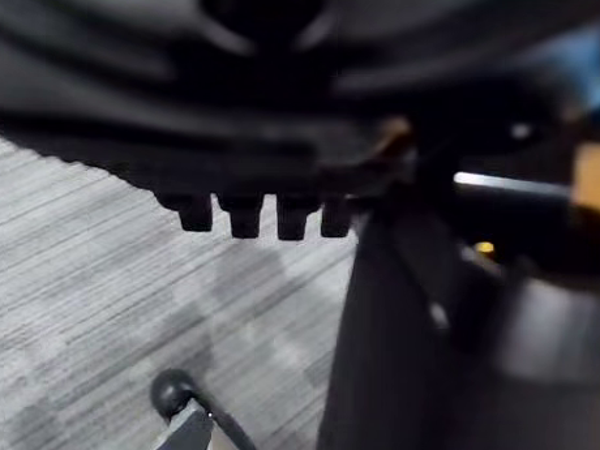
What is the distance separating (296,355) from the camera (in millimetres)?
621

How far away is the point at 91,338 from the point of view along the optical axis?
21.59 inches

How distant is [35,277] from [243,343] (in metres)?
0.33

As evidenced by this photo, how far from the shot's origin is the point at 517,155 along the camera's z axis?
2.00 inches

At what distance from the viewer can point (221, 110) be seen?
52mm

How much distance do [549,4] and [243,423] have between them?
2.075ft

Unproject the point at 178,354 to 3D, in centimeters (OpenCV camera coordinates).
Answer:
(-18.7, 19.9, 57.5)

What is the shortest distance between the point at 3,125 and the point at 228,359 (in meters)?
0.59

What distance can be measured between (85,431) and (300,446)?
0.32m

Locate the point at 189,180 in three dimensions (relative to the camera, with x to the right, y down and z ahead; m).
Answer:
(-0.021, -0.008, 0.072)

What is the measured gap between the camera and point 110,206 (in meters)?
0.60

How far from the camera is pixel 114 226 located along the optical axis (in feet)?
1.96

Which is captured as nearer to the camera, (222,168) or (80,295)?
(222,168)

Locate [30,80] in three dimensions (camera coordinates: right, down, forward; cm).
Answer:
(-3.4, -1.8, 4.8)

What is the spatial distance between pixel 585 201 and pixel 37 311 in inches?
29.99

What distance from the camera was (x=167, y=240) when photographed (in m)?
0.61

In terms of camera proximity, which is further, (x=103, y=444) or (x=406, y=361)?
(x=103, y=444)

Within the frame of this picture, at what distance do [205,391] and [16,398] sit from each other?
0.26 meters

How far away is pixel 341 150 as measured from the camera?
0.188 ft

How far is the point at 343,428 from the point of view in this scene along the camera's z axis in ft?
0.21

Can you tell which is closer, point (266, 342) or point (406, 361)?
point (406, 361)
